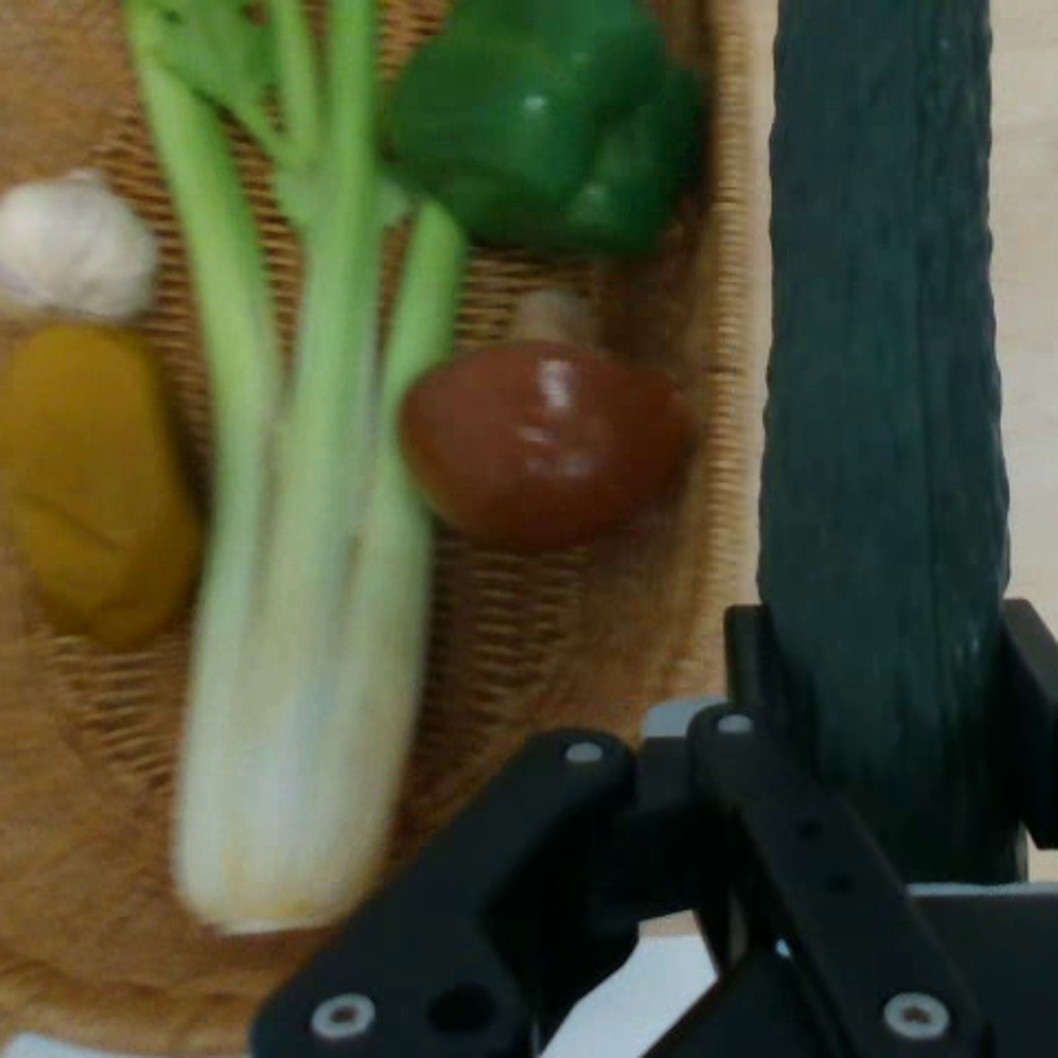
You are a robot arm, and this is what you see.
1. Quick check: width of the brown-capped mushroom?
around 7.5 centimetres
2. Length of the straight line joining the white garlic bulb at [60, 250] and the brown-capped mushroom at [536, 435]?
around 16.0 centimetres
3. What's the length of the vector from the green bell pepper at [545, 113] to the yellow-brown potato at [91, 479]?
around 15.4 centimetres
